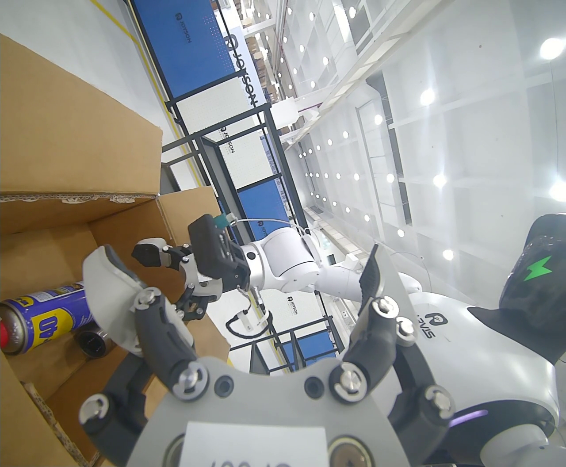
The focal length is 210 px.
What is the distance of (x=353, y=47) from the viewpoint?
420.3cm

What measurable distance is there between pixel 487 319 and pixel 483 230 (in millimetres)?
4718

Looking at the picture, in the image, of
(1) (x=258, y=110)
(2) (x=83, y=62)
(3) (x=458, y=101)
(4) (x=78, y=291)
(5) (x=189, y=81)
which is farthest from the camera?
(3) (x=458, y=101)

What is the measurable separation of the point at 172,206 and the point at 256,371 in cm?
159.7

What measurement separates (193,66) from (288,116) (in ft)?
8.87

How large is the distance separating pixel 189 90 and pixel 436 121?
13.912 feet

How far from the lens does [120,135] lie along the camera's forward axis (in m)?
0.27

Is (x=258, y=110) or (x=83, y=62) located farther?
(x=83, y=62)

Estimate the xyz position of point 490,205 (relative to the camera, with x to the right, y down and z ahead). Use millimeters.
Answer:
(3784, -545, 3399)

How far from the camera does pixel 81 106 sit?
20.4cm

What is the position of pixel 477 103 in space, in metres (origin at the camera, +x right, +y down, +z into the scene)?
(3.277, -2.120, 3.053)

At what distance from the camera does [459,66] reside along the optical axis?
3.02 metres

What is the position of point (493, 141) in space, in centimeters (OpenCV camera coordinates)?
(351.6, -150.9, 304.7)

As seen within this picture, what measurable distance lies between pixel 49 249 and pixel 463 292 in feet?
19.23

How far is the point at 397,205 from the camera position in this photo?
4.84 m

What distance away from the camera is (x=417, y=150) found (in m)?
4.28

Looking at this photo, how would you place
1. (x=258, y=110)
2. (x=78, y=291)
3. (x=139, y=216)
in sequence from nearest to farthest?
1. (x=78, y=291)
2. (x=139, y=216)
3. (x=258, y=110)

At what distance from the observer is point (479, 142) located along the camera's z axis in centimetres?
325.1

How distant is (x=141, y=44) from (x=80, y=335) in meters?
3.59

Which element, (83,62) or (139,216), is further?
(83,62)

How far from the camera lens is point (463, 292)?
4136mm

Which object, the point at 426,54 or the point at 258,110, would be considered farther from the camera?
the point at 426,54

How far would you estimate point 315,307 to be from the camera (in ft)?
11.86
